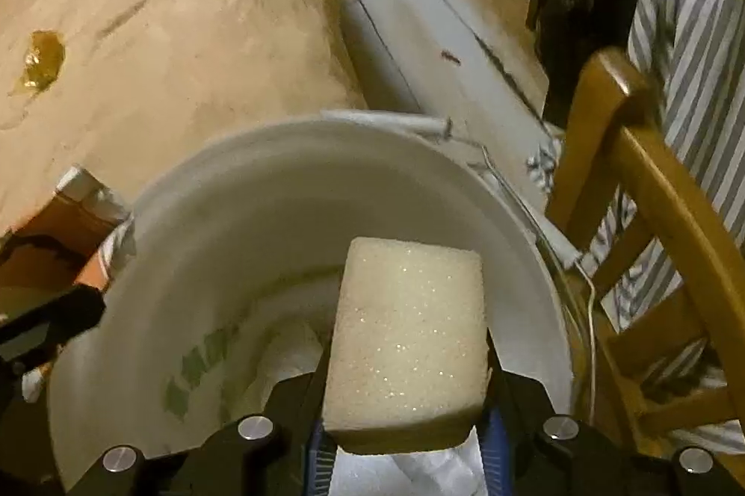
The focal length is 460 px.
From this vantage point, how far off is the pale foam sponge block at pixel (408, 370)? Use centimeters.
8.9 cm
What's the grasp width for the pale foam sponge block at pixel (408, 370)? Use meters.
0.033 m
